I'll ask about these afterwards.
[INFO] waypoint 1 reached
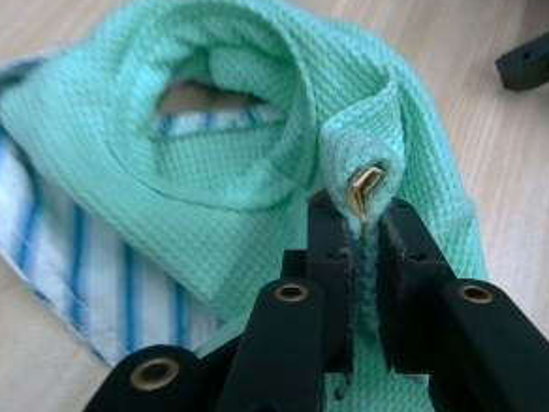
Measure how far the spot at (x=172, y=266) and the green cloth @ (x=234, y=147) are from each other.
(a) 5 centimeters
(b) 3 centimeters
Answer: a
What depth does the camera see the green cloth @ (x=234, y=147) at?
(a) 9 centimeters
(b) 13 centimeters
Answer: b
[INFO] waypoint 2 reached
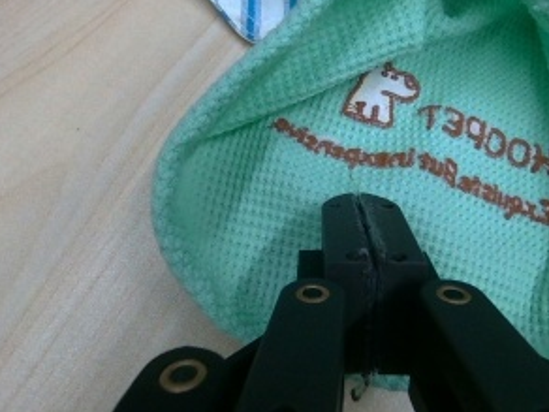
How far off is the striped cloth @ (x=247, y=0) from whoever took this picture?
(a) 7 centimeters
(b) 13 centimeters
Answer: b
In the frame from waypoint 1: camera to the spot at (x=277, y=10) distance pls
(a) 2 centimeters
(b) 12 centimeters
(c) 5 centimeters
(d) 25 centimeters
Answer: b
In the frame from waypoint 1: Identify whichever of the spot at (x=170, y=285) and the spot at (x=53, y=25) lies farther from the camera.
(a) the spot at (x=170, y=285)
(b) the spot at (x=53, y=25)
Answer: b
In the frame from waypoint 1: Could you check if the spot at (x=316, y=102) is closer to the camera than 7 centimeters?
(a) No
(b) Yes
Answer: a
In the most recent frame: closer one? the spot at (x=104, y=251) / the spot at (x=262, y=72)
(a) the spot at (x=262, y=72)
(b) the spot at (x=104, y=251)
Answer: a
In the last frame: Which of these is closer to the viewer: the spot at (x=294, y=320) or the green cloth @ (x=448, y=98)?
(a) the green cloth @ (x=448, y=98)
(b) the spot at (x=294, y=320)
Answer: b
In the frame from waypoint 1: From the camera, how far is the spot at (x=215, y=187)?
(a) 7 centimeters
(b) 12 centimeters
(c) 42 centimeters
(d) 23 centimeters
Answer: b
